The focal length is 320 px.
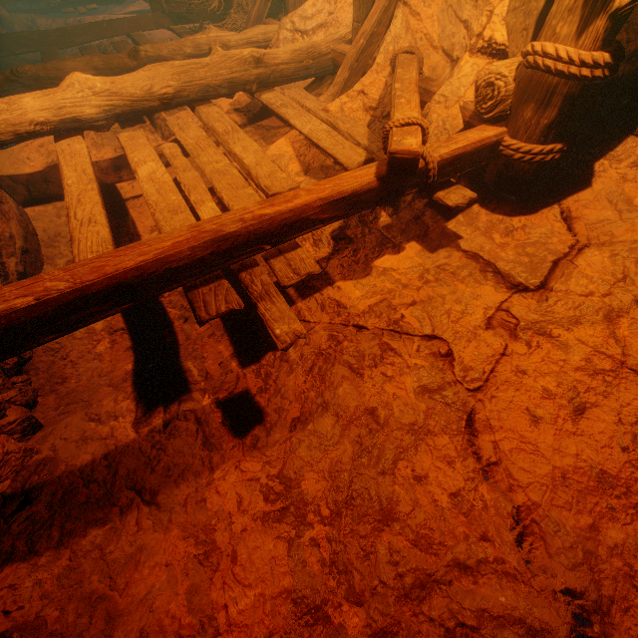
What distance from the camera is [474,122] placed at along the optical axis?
2.55 metres

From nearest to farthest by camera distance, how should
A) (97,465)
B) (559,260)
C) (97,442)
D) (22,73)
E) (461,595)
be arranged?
1. (461,595)
2. (97,465)
3. (97,442)
4. (559,260)
5. (22,73)

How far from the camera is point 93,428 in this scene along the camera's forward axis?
6.30 feet

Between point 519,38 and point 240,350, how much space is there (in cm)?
302

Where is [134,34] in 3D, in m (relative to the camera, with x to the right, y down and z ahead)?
(-3.09, -4.76, 5.34)

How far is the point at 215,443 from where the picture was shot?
1777 millimetres

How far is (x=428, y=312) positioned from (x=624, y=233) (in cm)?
145

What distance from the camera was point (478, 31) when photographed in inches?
97.4

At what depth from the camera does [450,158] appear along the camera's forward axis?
207cm

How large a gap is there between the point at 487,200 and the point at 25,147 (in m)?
4.89

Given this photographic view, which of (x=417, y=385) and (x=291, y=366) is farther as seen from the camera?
(x=291, y=366)

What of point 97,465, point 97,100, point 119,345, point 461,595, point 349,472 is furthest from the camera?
point 97,100

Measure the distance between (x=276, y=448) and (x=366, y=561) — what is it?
669mm

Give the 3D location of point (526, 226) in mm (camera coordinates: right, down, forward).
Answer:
(1596, -708, 2449)

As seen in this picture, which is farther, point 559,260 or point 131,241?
point 131,241

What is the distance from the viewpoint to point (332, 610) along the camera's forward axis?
117 cm

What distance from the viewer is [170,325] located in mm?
2598

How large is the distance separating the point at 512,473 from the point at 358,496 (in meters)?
0.71

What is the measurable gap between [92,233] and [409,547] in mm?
2533

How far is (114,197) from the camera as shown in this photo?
11.5ft

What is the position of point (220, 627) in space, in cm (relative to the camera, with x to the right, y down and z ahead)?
(-34, 107, 111)

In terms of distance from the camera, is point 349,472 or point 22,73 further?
point 22,73

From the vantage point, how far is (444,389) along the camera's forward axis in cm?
176
